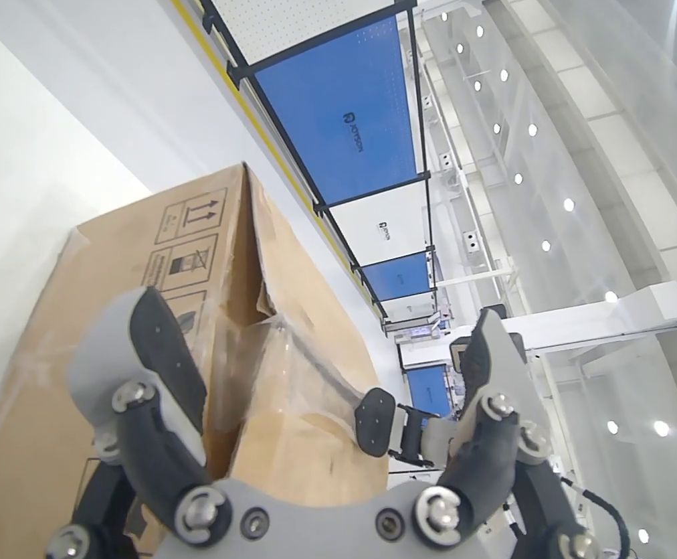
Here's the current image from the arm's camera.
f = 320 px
Prompt: Now find how far the spot at pixel x=145, y=124 is from the spot at pixel x=415, y=321. Give it in cm. Tell me briefly.
Response: About 515 centimeters.

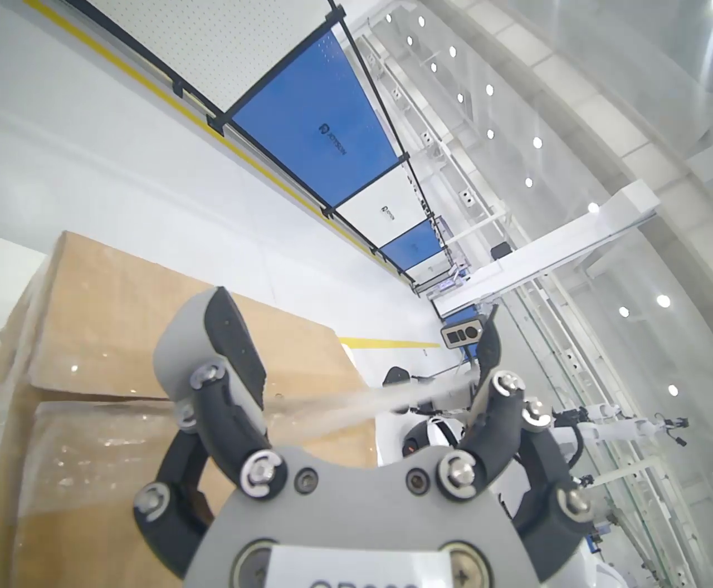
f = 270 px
Prompt: Now find how far the spot at pixel x=600, y=93 is from the spot at pixel x=283, y=364. Give it in cm. Tell me briefly.
Response: About 678 centimeters.

